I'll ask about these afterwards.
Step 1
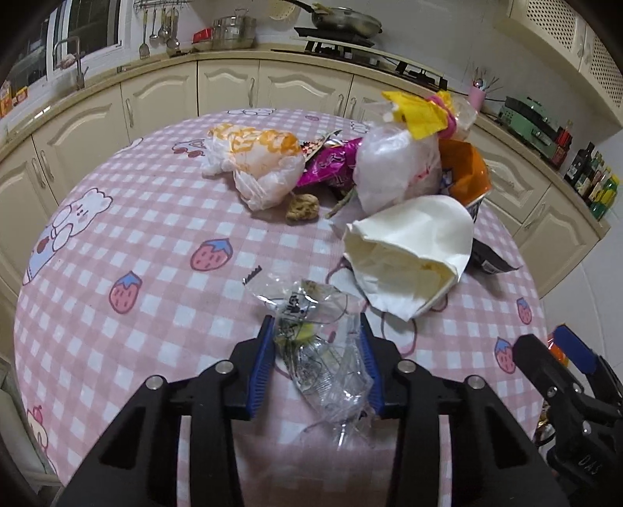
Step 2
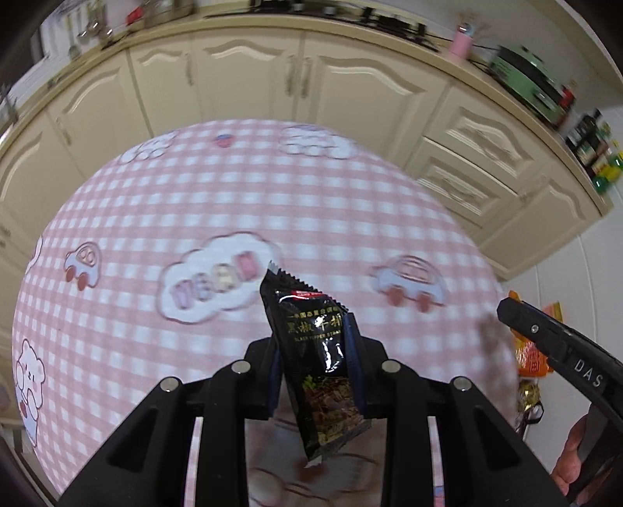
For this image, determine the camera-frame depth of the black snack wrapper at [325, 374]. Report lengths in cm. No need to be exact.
10 centimeters

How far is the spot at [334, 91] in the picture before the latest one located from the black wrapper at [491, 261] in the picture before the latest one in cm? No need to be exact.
82 centimeters

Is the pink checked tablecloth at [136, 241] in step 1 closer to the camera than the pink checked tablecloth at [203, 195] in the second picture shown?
Yes

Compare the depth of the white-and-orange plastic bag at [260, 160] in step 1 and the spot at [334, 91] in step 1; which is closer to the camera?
The white-and-orange plastic bag at [260, 160] in step 1

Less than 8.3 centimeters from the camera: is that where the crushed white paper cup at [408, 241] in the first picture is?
No

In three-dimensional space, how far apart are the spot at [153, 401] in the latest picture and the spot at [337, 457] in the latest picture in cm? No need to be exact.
13 centimeters

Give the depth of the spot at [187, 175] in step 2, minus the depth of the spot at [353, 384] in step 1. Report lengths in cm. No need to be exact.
10 centimeters

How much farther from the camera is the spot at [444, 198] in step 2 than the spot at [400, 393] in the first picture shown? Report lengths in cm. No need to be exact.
69 centimeters

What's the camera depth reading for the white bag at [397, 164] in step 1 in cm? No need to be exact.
12 centimeters

